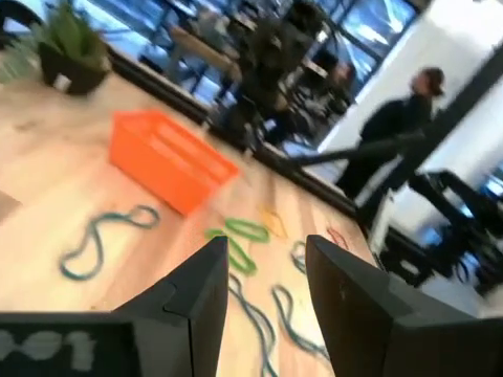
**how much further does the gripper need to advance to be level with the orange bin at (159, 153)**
approx. 28.5 cm

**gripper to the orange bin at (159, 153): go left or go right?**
left

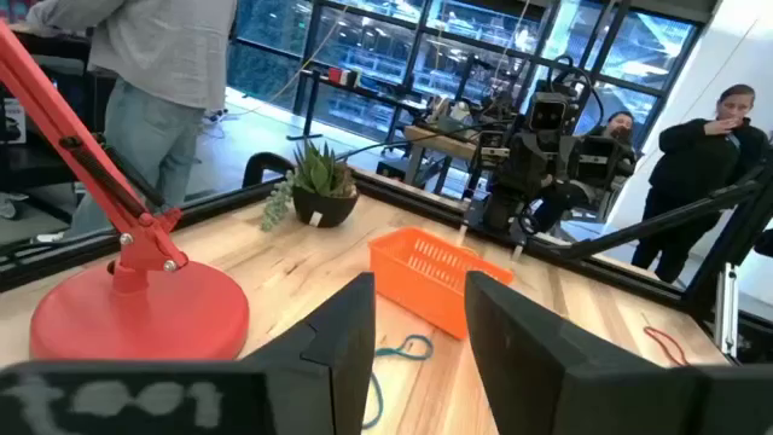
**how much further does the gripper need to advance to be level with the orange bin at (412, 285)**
approx. 28.6 cm

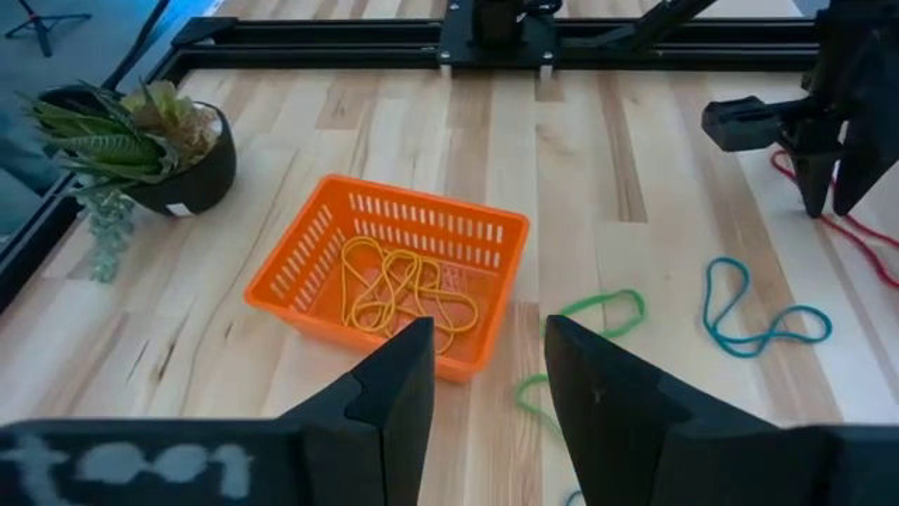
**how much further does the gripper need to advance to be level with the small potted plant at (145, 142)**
approx. 23.5 cm

